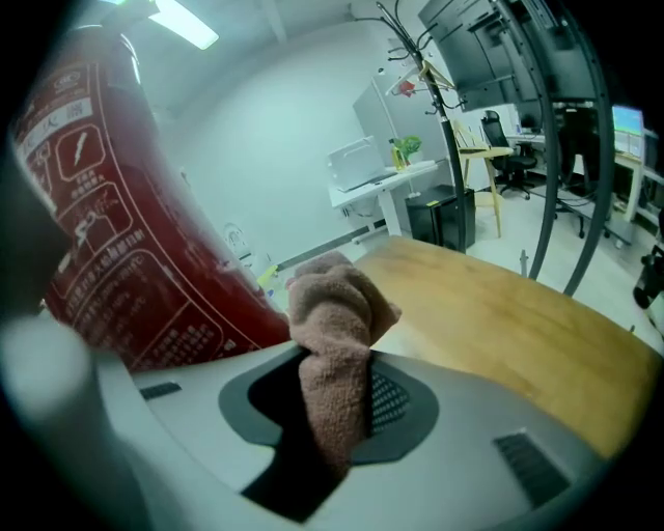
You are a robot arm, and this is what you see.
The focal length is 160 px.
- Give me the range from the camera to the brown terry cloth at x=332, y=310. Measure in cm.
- Around 7.6 cm.
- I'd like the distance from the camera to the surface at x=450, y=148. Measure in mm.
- Roughly 561 mm.
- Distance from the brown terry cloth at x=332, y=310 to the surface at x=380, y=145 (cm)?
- Estimated: 167.8 cm.
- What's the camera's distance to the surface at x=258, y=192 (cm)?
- Approximately 171.6 cm.
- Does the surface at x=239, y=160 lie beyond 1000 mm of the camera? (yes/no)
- yes
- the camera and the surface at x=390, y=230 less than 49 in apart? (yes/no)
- yes
